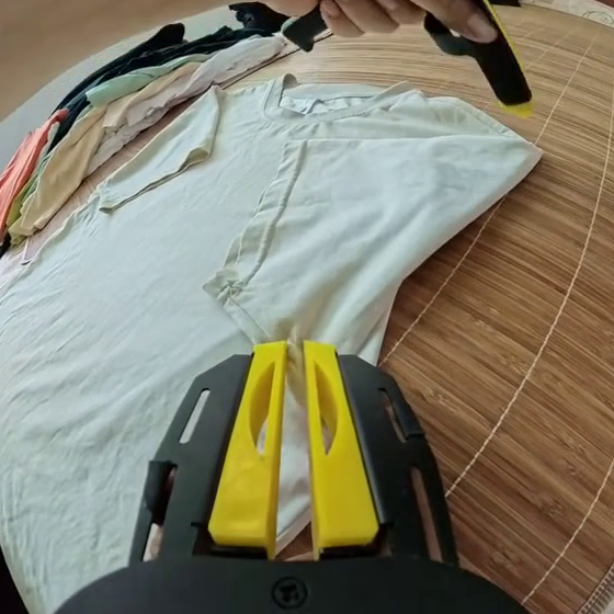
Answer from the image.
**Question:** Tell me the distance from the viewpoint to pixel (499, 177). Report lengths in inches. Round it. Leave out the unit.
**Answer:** 7

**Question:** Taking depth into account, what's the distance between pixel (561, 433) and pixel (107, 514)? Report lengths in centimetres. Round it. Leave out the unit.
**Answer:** 27

